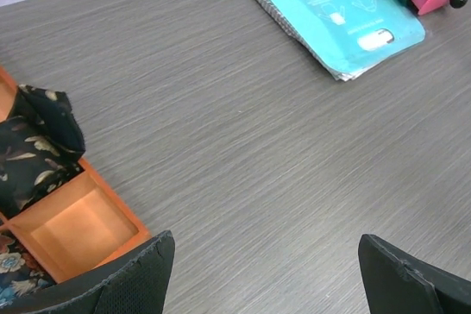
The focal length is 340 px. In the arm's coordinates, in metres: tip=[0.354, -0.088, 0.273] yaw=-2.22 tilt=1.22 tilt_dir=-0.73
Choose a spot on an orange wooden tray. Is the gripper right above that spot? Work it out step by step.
Orange wooden tray: at (81, 227)
Where the gripper would land: (220, 286)
Error right in the picture ~ -0.153 m
Error up in the picture ~ 0.058 m
Picture right, in the arm's axes = (cos(yaw), sin(yaw)) = (cos(-2.22), sin(-2.22)) = (-0.605, -0.797)
Picture up, in the arm's axes = (-sin(yaw), cos(yaw)) = (0.797, -0.605)
Move = error right * picture right + error up * picture up = -0.153 * (-0.605, -0.797) + 0.058 * (0.797, -0.605) = (0.139, 0.087) m
Target = tip + move = (0.354, -0.088) + (0.139, 0.087) = (0.493, -0.001) m
Length of the move = sqrt(0.139**2 + 0.087**2) = 0.164 m
Lined up (within 0.02 m)? 0.164 >= 0.02, so no
